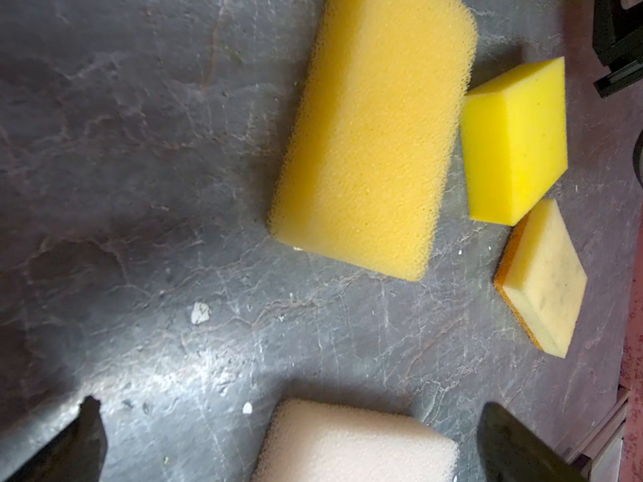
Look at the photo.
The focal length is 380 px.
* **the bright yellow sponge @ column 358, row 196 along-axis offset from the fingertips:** 6.0 centimetres
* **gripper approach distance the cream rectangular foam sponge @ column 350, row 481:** 2.6 centimetres
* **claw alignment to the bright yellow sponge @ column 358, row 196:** right by 2.5 centimetres, then up by 3.2 centimetres
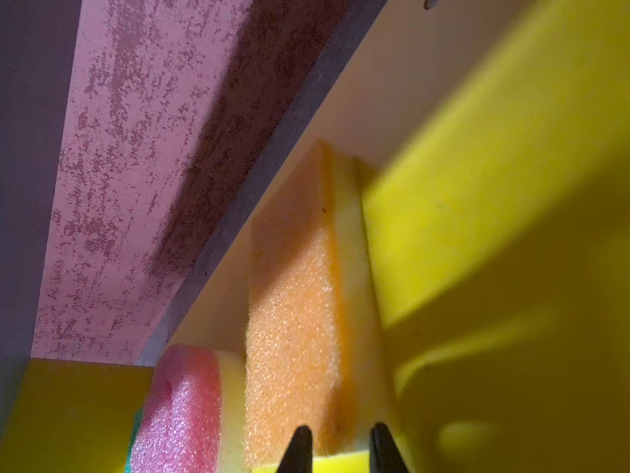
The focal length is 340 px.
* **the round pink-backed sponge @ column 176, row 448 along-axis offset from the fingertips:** 4.0 centimetres
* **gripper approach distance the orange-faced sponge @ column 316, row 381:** 1.9 centimetres
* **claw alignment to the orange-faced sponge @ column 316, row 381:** left by 0.4 centimetres, then up by 0.1 centimetres
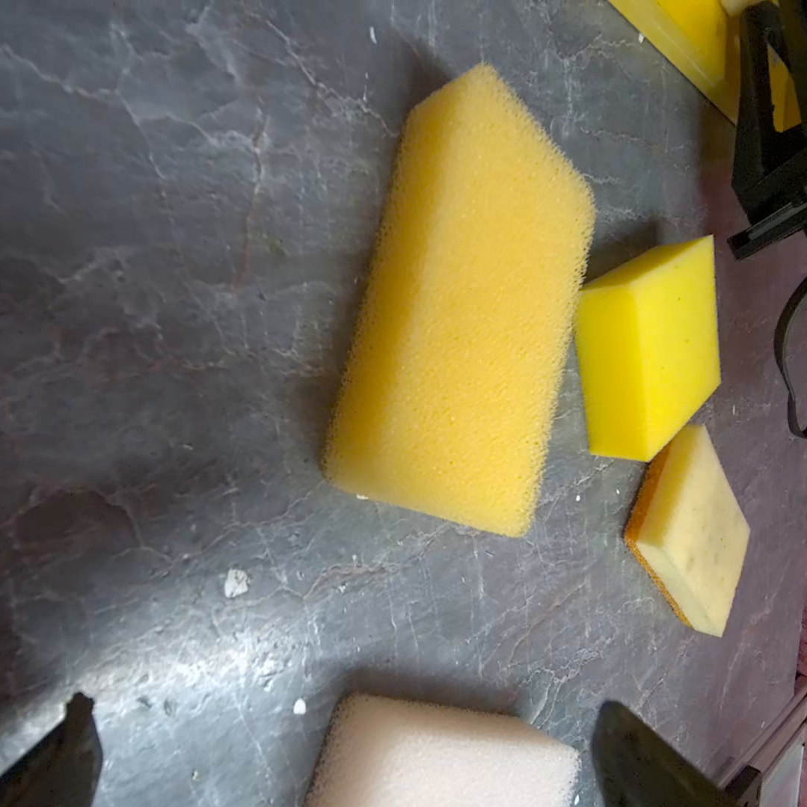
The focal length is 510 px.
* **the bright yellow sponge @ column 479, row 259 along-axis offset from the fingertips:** 8.4 centimetres
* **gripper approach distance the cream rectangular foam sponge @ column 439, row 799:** 2.9 centimetres
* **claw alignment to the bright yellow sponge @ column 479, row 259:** right by 3.9 centimetres, then up by 6.8 centimetres
